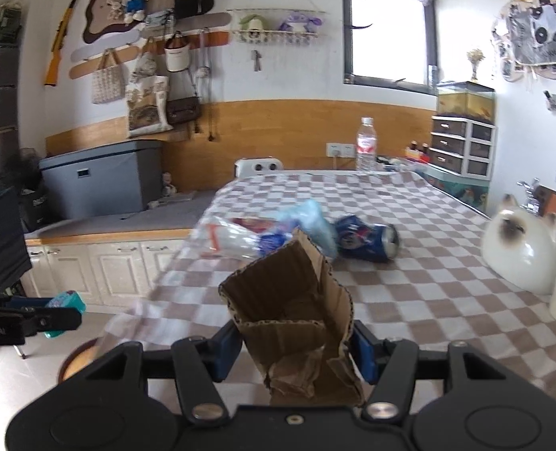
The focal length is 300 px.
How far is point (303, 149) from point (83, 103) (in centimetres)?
155.1

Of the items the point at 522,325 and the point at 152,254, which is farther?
the point at 152,254

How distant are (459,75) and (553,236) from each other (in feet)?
5.288

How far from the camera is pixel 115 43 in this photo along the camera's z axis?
1.485 meters

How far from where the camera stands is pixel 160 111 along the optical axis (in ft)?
5.094

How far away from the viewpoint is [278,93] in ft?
5.389

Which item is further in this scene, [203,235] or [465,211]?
[465,211]

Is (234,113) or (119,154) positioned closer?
(119,154)

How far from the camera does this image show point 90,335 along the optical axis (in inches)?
50.73

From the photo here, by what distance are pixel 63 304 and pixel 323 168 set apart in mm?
1701

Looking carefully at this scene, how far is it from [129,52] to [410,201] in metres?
1.872

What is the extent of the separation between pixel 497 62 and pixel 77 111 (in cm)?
253.9

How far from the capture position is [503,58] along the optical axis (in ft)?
3.156

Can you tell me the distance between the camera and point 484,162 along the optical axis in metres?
1.202

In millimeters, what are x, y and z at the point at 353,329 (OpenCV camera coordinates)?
(31, 42, 113)

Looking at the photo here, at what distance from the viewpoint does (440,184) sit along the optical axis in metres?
1.313

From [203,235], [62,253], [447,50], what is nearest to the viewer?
[203,235]

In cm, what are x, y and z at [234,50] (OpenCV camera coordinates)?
(-27.3, -104.9, 154.5)

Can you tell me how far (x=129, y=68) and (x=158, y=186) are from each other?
0.839 m

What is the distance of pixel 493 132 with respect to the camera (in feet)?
3.760

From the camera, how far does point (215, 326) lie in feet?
0.950

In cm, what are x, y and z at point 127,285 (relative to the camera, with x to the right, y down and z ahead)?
(-80.0, 30.0, 141.0)

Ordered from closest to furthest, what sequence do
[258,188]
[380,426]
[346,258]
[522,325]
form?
[380,426], [522,325], [346,258], [258,188]
